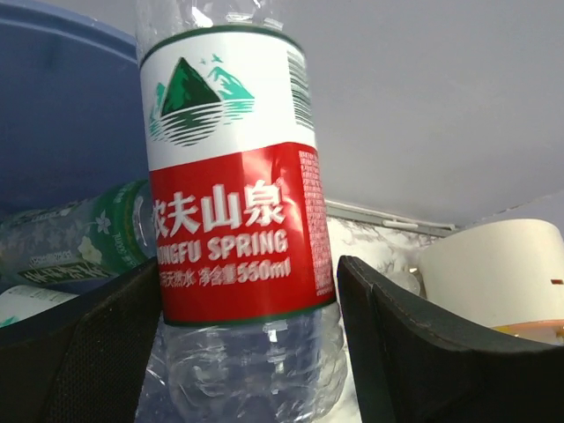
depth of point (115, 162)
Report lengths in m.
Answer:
0.254 m.
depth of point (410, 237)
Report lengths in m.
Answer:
0.840 m.
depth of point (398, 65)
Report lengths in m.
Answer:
0.410 m.
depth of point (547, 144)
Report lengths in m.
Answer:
0.632 m.
